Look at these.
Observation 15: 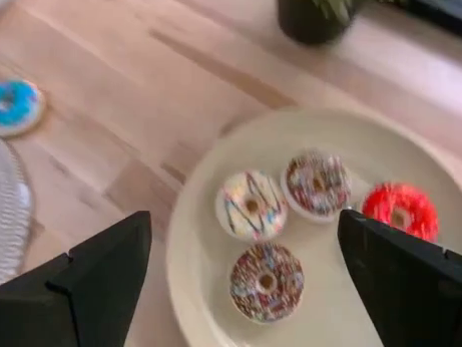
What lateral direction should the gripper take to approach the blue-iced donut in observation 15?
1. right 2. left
2. left

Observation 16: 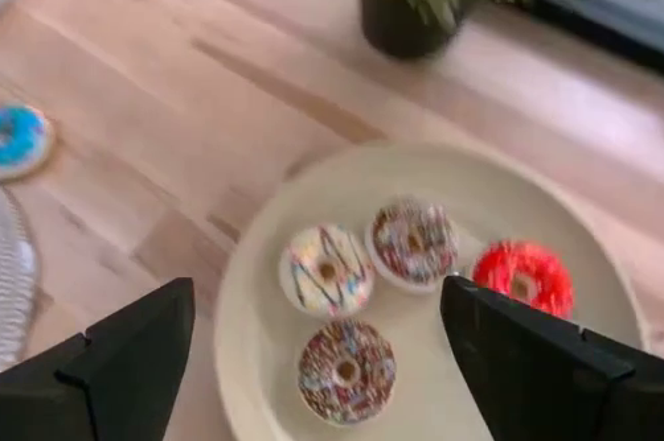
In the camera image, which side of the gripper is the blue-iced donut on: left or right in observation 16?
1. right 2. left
2. left

